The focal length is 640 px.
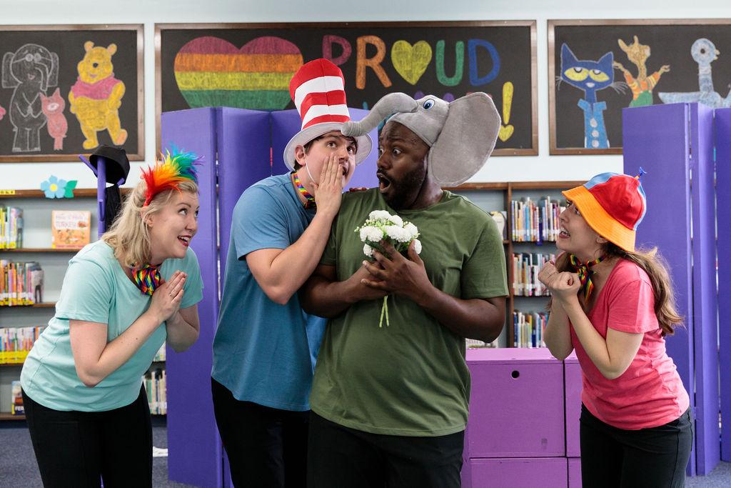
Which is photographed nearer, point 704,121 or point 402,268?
point 402,268

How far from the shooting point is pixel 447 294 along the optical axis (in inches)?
61.1

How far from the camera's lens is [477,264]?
1581 millimetres

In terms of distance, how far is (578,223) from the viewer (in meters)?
1.89

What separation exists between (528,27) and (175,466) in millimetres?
4379

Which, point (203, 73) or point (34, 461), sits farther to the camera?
point (203, 73)

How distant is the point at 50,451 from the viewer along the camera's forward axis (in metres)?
1.85

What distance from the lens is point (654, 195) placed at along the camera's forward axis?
3.71 metres

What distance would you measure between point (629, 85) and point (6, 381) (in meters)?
5.84

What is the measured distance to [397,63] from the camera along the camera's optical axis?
17.9ft

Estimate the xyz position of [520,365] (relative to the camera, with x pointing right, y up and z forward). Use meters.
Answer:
(0.70, -0.55, 2.90)

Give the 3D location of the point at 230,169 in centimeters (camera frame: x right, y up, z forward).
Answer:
(-75, 41, 356)

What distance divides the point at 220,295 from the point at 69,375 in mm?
1762

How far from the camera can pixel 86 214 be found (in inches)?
209

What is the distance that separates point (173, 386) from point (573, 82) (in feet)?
13.3

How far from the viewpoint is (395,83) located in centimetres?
546

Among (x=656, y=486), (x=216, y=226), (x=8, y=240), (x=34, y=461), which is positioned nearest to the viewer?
(x=656, y=486)

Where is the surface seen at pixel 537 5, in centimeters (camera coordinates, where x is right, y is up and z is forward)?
(147, 204, 550)

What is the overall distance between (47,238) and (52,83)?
4.29ft

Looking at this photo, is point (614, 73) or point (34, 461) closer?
point (34, 461)

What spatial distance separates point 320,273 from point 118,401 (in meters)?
0.78

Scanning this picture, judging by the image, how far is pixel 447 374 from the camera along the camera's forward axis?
1550 mm

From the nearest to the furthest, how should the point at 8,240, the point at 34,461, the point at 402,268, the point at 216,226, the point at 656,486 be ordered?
the point at 402,268, the point at 656,486, the point at 216,226, the point at 34,461, the point at 8,240
